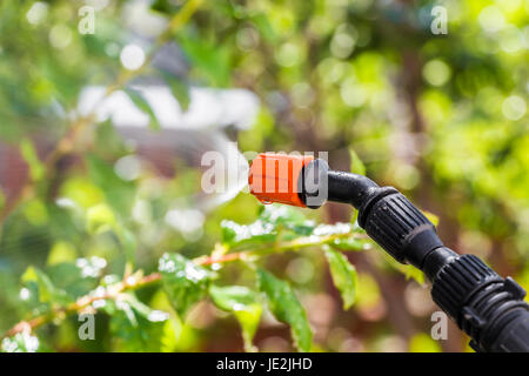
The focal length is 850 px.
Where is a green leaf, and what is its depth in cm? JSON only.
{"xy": [268, 227], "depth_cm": 40.1}
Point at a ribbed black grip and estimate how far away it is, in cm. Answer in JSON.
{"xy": [399, 227], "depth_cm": 31.2}
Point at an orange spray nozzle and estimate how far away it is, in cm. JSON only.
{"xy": [278, 178], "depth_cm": 33.5}
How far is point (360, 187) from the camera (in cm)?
32.9
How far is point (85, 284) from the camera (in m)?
0.440
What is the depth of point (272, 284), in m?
0.401
